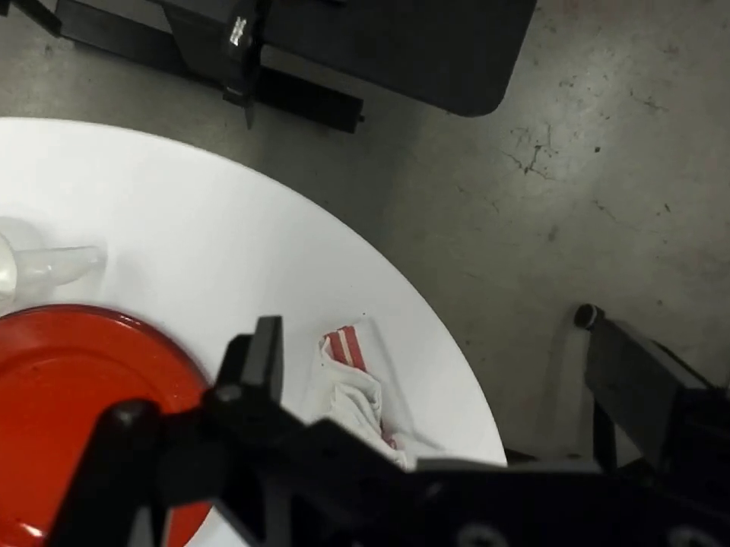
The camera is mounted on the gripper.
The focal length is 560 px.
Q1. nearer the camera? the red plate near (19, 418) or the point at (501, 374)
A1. the red plate near (19, 418)

